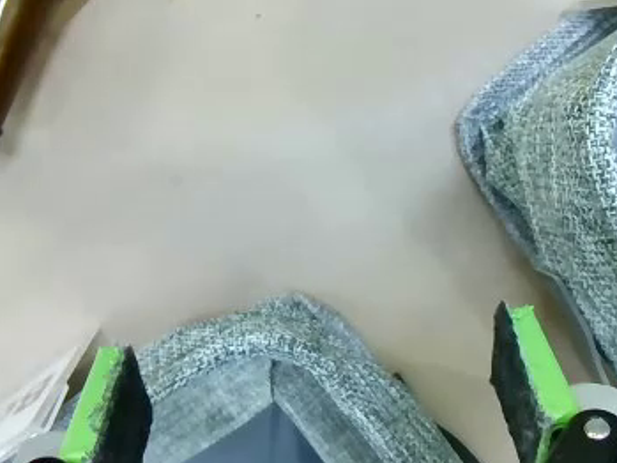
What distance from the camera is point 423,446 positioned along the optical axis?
0.182 m

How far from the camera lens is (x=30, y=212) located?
26.8 cm

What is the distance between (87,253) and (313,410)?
0.116 metres

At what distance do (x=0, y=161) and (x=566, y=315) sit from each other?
254 millimetres

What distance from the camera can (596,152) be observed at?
124 millimetres

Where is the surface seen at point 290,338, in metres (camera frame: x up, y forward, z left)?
(-0.031, 0.183, 0.005)

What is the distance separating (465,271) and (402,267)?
25 millimetres

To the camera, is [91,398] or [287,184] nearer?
[91,398]

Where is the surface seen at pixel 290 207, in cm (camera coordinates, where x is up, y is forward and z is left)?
(0.9, 25.5, 0.7)

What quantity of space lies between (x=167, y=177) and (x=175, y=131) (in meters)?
0.020

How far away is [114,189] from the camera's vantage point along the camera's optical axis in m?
0.264

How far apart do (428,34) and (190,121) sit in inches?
4.13

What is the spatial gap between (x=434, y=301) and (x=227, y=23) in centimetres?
14.2

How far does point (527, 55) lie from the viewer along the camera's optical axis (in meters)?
0.240

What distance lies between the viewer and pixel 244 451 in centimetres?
25.2

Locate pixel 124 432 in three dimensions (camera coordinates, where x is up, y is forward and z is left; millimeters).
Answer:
(-40, 119, 36)

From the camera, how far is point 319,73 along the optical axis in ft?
0.831

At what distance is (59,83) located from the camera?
267mm

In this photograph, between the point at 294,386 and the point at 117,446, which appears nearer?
the point at 117,446

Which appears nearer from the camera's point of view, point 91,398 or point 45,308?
point 91,398

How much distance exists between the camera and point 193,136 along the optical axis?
0.259 m
